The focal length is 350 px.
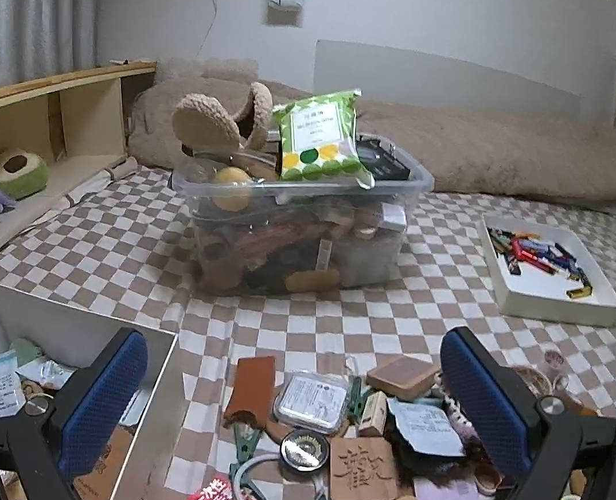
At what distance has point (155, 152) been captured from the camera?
3.044 feet

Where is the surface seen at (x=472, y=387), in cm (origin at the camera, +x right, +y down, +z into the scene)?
(4.9, 4.1, 9.0)

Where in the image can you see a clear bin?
[409, 181]

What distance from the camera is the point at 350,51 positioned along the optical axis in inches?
43.16

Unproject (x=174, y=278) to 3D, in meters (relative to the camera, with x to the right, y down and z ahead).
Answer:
(-0.223, 0.049, 0.561)

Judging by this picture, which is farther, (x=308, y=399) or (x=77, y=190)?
(x=77, y=190)

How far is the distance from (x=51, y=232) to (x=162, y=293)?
320 millimetres

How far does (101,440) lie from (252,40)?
129.8 cm

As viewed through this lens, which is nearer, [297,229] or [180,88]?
[297,229]

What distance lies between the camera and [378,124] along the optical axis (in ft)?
3.367

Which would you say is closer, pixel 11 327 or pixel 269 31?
pixel 11 327

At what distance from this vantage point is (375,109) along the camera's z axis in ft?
3.479

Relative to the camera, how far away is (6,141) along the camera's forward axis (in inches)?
26.50

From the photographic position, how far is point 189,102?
42.0 cm

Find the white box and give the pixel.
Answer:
(145, 415)

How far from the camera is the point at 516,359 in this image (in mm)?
438

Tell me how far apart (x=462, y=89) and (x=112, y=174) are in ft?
3.976

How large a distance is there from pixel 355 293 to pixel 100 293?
41.6cm

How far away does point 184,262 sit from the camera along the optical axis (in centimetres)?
59.9
